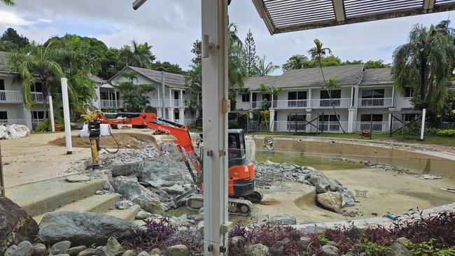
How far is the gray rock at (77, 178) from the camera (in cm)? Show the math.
Edge pixels: (65, 179), (90, 177)
True span ~ 38.5 cm
Apparent span = sqrt((90 - 65)**2 + (179 - 177)**2) = 25 px
Focal length ~ 250 px
Depth = focal length * true span / apparent span = 250 * 38.5 / 25 = 385.0 cm
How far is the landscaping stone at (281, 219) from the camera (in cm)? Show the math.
Edge pixels: (268, 219), (296, 219)
True span ~ 35.7 cm
Apparent span = 296 - 268 = 28 px
Depth = focal length * true span / apparent span = 250 * 35.7 / 28 = 318.8 cm
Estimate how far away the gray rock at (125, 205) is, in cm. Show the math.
Edge pixels: (115, 206), (133, 202)
True span ~ 28.0 cm
Apparent span = sqrt((133 - 115)**2 + (206 - 202)**2) = 18 px
Depth = focal length * true span / apparent span = 250 * 28.0 / 18 = 388.9 cm
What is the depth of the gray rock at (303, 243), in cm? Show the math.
Edge pixels: (296, 241), (310, 241)
True span ~ 11.7 cm
Apparent span = 310 - 296 = 14 px
Depth = focal length * true span / apparent span = 250 * 11.7 / 14 = 208.9 cm
